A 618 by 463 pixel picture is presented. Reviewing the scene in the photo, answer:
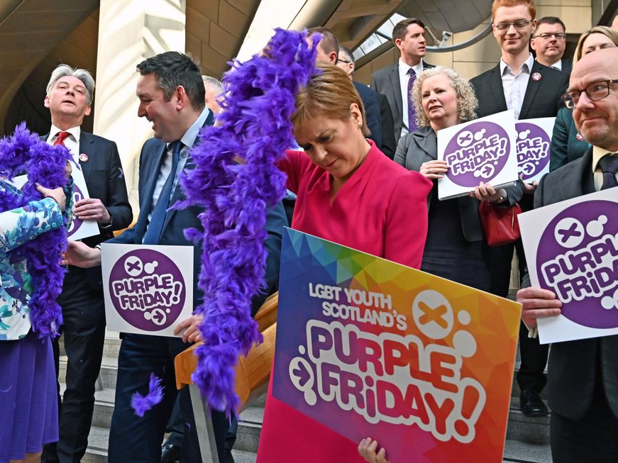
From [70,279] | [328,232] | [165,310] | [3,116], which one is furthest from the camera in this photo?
[3,116]

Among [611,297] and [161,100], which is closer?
[611,297]

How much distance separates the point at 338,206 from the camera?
205 centimetres

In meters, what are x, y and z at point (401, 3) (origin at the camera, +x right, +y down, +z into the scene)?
(1.53, -3.79, 11.87)

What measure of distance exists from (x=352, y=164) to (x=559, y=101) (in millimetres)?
2528

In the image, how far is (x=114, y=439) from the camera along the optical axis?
2828 mm

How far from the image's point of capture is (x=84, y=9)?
11.9 meters

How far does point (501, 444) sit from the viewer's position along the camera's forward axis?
1.53 metres

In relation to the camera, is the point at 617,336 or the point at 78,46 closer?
the point at 617,336

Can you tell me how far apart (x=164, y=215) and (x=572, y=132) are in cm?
201

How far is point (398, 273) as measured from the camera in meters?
1.66

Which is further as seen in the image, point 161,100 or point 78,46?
point 78,46

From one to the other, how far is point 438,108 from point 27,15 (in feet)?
31.7

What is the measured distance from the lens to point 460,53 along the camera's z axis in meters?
15.0

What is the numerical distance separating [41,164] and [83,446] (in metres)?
1.52

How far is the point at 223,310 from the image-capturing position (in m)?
1.79

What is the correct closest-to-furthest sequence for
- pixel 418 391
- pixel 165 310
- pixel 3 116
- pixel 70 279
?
1. pixel 418 391
2. pixel 165 310
3. pixel 70 279
4. pixel 3 116

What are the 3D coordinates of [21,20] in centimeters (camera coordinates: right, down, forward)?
(-467, -342, 1165)

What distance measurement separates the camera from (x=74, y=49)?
15.9 meters

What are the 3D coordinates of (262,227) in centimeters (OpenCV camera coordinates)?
(-12, -1, 188)

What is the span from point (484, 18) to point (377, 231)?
12.5m

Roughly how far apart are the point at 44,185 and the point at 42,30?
398 inches

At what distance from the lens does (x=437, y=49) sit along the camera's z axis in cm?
1414
